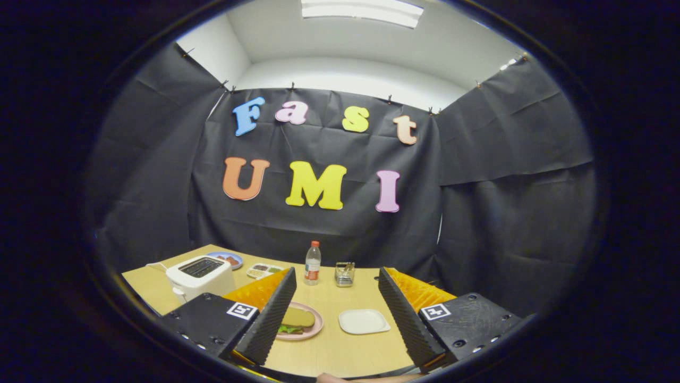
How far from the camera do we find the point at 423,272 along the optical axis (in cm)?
100.5

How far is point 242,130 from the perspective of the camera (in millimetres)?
976

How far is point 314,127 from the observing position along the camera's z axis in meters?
1.065

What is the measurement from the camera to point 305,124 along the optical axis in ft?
3.468

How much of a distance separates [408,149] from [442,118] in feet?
1.560

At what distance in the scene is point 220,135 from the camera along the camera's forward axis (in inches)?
36.08

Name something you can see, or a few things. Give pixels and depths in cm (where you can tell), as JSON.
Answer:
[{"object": "white tray", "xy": [364, 321], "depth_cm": 38.1}, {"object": "white toaster", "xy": [201, 274]}, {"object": "blue plate", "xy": [238, 258], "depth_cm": 67.6}, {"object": "bottle", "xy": [312, 263], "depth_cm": 62.4}, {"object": "table", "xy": [340, 346]}, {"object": "greens", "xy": [290, 330]}]

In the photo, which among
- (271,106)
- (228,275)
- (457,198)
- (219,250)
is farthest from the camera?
(271,106)

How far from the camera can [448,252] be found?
89.4 centimetres

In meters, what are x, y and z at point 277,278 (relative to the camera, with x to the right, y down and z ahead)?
(-0.055, 0.078, 0.115)

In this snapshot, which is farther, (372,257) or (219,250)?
(372,257)

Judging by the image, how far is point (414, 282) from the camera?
10.7 cm

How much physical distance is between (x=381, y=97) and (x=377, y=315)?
1552 millimetres

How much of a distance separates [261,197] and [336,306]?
31.90 inches

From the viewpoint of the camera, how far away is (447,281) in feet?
2.661

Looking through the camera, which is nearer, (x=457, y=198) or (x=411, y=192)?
(x=457, y=198)

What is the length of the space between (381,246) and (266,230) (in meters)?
0.742

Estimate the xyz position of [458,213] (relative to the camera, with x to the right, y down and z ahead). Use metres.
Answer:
(0.711, 0.129, 0.893)
